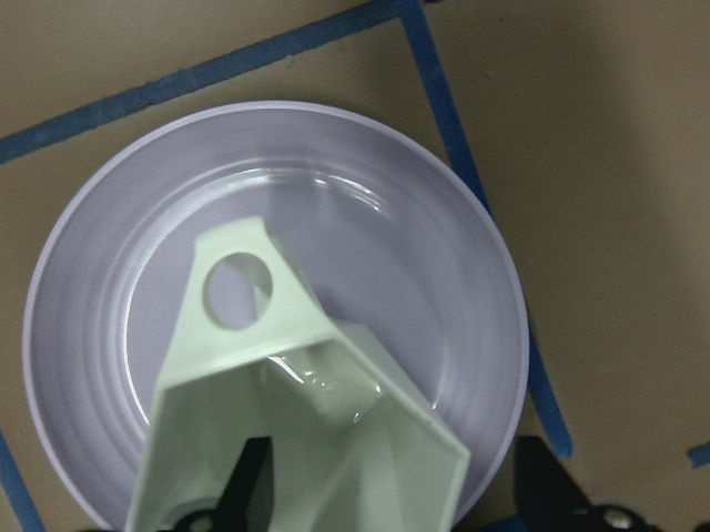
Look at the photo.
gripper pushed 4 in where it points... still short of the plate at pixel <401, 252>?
No.

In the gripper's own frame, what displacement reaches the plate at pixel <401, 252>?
0.2 in right, then 2.2 in up, then 2.7 in forward.

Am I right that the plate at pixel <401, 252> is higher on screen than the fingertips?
Yes.

